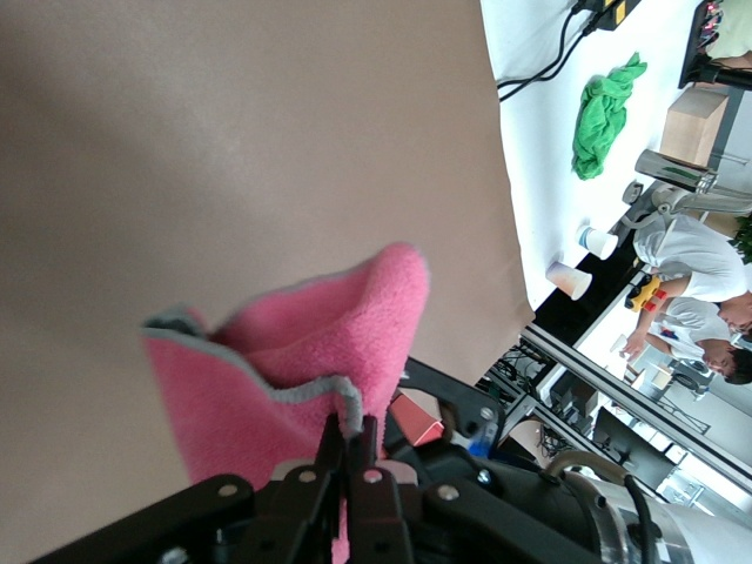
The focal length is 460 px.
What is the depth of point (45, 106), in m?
0.344
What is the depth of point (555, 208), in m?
1.010
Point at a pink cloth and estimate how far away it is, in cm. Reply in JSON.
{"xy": [348, 323], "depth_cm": 15.4}
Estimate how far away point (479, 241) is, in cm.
86.9
